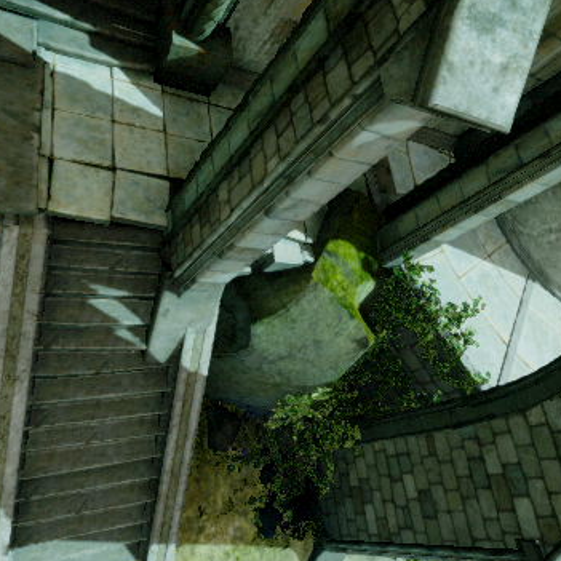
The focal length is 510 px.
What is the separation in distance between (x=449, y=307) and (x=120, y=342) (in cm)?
604

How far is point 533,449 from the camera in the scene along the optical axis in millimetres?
6764

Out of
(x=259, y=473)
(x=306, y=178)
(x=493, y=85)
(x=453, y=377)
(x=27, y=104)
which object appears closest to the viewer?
(x=493, y=85)

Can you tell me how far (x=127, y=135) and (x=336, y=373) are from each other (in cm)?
555

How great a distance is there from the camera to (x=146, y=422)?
857 centimetres

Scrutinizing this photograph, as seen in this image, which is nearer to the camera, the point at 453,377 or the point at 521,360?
the point at 453,377

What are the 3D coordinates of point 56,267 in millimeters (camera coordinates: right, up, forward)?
(-3040, 205, 7234)

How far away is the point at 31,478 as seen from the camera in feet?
26.1

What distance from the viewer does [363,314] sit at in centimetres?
981

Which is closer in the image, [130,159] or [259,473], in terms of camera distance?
[130,159]

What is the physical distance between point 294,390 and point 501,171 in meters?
5.56

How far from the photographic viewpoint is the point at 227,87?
29.7 ft

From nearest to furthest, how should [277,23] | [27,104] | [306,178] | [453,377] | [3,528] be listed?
[306,178] < [27,104] < [3,528] < [277,23] < [453,377]

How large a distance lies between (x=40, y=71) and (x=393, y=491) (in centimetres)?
867

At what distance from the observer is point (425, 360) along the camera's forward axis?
9.78 m

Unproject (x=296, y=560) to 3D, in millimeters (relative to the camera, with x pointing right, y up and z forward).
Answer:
(368, -5627, 10796)

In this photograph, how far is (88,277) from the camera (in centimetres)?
749

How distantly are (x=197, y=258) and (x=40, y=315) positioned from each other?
2300mm

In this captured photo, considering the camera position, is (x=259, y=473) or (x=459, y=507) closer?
(x=459, y=507)

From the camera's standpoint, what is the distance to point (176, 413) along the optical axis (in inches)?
335

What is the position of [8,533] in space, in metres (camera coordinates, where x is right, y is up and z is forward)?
(-3.80, -3.52, 7.76)

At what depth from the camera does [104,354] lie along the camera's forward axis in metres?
7.91

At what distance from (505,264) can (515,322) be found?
1.45m
